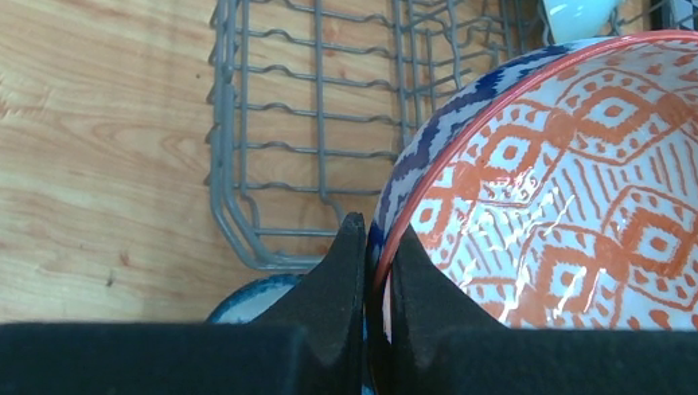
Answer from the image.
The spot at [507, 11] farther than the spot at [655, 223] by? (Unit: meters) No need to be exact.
0.36 m.
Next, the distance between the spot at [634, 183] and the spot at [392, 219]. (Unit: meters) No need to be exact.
0.09 m.
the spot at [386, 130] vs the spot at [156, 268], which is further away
The spot at [386, 130].
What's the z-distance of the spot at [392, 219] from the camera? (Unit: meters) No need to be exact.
0.11 m.
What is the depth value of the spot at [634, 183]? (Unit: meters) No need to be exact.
0.17 m.
